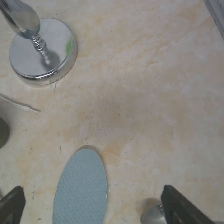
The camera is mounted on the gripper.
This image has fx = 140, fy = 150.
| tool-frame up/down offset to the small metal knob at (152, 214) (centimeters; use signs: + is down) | 11.8 |
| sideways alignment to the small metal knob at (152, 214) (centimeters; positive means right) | 7.9 |
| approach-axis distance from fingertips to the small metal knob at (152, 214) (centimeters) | 4.9 |
